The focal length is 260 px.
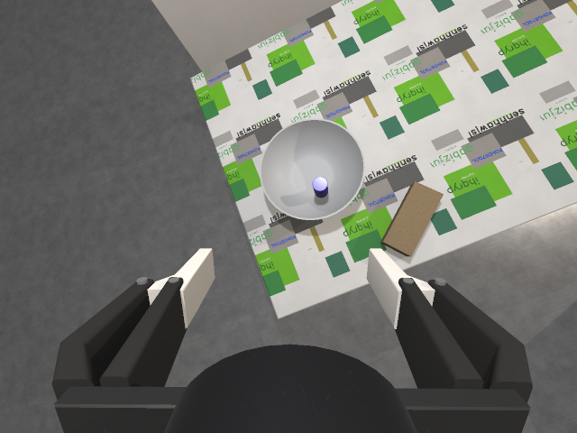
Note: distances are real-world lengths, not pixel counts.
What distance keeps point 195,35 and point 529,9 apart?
0.720m

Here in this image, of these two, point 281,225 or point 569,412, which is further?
point 569,412

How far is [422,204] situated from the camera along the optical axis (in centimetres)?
42.0

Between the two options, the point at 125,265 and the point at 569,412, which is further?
the point at 125,265

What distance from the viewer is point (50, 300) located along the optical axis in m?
1.377

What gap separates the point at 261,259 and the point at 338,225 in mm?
154

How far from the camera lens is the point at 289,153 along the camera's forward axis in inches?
19.15

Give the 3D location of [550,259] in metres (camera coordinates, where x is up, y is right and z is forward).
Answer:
(-0.169, 1.034, 1.019)

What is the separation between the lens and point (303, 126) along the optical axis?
461 millimetres

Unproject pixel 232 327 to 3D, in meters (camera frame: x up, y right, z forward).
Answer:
(-0.510, -0.260, 1.192)

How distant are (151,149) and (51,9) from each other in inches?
52.09

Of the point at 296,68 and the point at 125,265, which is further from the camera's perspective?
the point at 125,265

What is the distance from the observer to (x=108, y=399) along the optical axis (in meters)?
0.069

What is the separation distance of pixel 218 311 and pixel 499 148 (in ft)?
3.869

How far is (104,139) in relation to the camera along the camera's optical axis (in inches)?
58.09

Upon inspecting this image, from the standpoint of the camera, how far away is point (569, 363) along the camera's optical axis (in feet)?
3.148

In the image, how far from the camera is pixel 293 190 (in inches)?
19.03

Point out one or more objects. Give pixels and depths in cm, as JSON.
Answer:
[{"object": "cylinder", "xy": [320, 187], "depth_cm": 42.4}, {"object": "box", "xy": [411, 218], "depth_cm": 42.0}, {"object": "bowl", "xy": [309, 161], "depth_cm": 48.8}]
